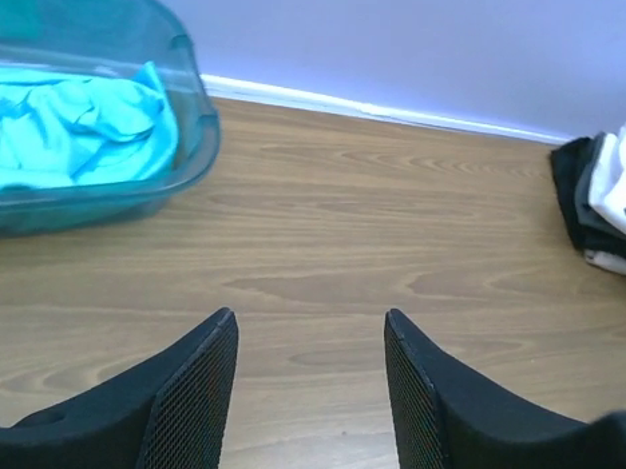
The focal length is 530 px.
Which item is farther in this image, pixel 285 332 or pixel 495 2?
pixel 495 2

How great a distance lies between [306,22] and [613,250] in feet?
1.506

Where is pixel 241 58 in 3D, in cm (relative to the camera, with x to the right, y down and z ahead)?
(-8.0, -19.8, 59.9)

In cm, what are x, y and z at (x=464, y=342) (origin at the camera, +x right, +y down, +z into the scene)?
(15.4, 11.0, 52.2)

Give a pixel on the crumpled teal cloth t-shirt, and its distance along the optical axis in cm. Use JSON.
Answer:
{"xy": [34, 130], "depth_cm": 43.7}

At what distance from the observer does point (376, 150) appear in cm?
63.4

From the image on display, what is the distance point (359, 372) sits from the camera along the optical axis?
18.27 inches

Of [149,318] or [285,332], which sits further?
[285,332]

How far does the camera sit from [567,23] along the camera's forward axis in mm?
618

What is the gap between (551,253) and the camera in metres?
0.646

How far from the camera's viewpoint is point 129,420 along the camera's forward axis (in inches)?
2.94

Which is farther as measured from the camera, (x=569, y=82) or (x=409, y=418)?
(x=569, y=82)

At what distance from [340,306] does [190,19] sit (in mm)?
331

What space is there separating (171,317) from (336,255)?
0.574 feet

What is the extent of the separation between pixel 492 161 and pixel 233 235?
392 millimetres

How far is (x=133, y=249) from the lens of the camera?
455 mm

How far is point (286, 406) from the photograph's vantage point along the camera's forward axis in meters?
0.425

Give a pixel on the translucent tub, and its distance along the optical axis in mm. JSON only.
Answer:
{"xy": [34, 215], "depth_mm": 397}

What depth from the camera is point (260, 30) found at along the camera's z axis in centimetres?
57.0
